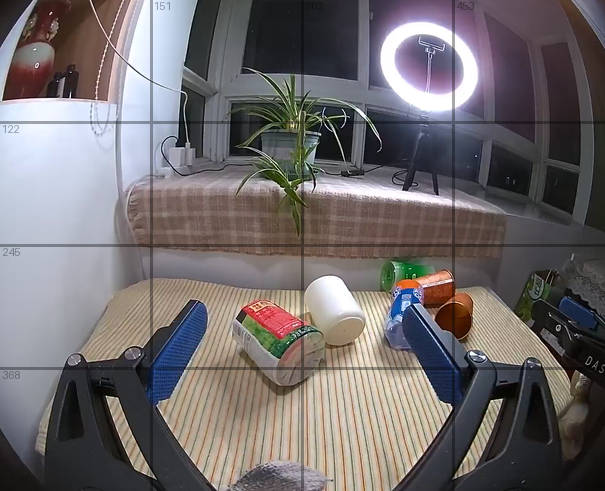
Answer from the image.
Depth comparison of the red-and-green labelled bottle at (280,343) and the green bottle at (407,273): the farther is the green bottle.
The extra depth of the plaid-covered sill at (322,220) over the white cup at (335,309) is 13.3 centimeters.
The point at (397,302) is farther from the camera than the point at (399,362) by 5.0 centimeters.
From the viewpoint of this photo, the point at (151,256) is 46.9 centimeters away.
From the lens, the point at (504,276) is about 55.1 centimeters away.
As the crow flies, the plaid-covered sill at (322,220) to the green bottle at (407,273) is 20.7 centimeters.
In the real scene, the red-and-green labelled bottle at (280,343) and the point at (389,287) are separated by 31.0 centimeters, point to point.
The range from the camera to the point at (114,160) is 37.1 centimeters.
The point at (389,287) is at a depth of 47.3 centimeters.
